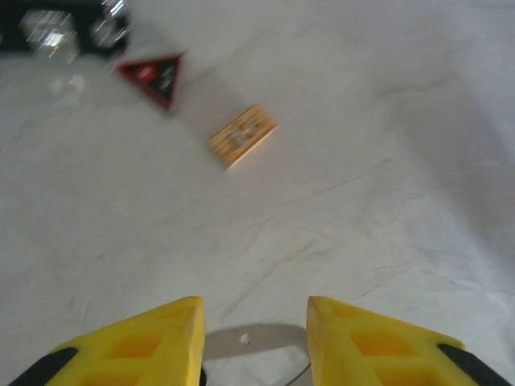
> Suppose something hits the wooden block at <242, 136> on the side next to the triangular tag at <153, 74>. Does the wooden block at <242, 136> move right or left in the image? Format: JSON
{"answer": "right"}
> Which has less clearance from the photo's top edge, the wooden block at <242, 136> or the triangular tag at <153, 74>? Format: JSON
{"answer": "the triangular tag"}
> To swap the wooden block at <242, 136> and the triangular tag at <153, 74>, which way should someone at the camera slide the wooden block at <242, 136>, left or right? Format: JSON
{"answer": "left"}
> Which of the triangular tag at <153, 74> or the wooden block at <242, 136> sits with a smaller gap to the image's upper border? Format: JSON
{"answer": "the triangular tag"}
